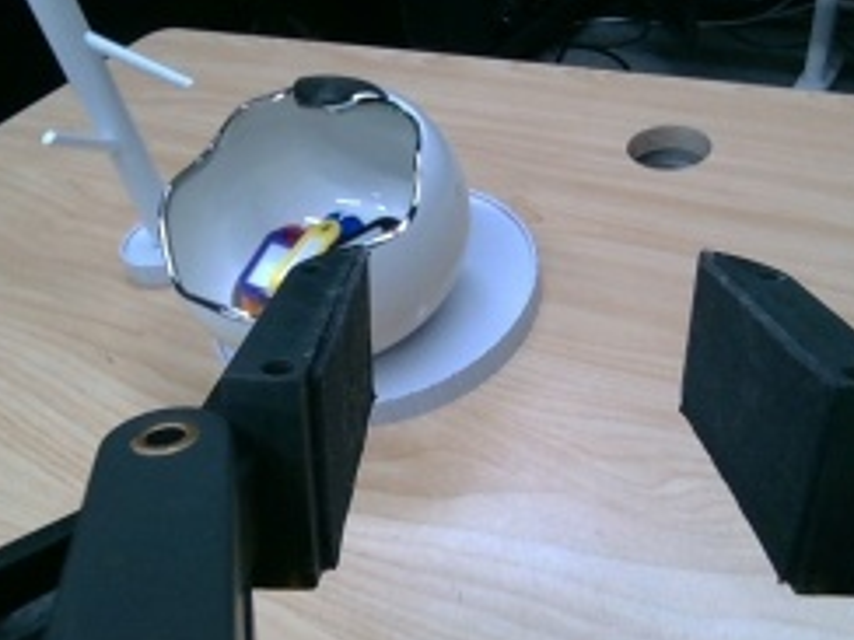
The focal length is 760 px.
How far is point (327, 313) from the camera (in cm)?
8.7
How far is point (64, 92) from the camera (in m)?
0.671
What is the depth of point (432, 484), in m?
0.310
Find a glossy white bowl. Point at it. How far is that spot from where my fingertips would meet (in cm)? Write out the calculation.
Where the fingertips would meet: at (527, 327), depth ≈ 11.2 cm
Glossy white bowl: at (327, 148), depth ≈ 38.5 cm
Forward = object depth − fingertip depth = 38.5 − 11.2 = 27.3 cm
Right of the fingertips ≈ -8.0 cm
Down from the fingertips ≈ -7.4 cm
Total distance = √(forward² + right² + down²) = √(27.3² + (-8.0)² + (-7.4)²) = 29.4 cm
